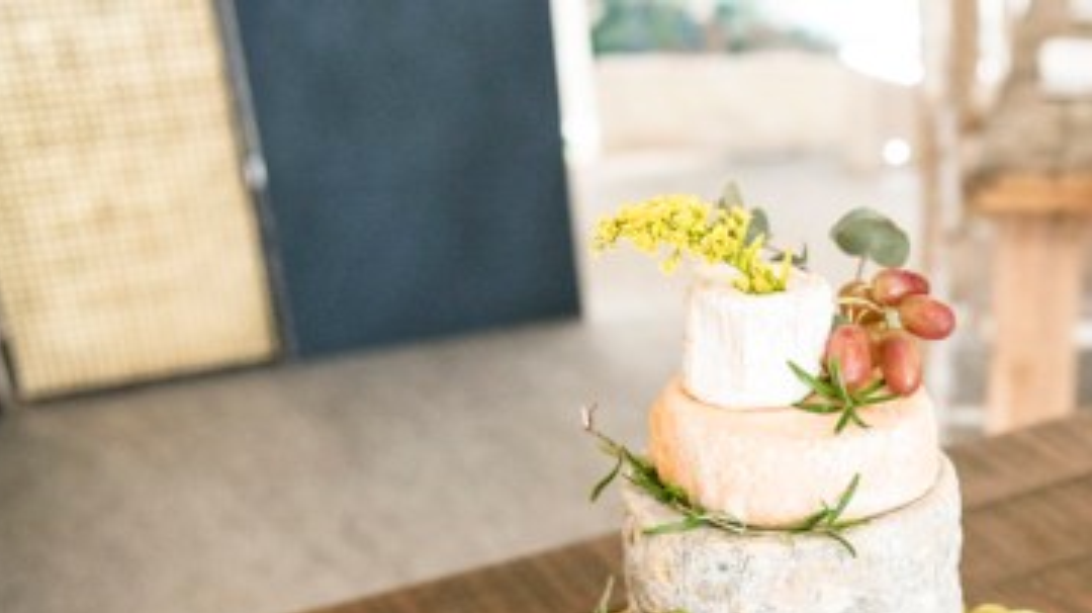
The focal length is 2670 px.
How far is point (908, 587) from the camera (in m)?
1.019
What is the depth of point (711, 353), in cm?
99.7
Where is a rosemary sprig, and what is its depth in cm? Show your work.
Location: (711, 517)
Opposite edges: (605, 474), (856, 550)
Apparent span = sqrt((856 - 605)^2 + (550 - 474)^2) = 262 px
Physical span: about 10.0 cm
Distance = focal length * physical span / apparent span = 2670 * 10.0 / 262 = 101.9 cm
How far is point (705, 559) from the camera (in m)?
0.998
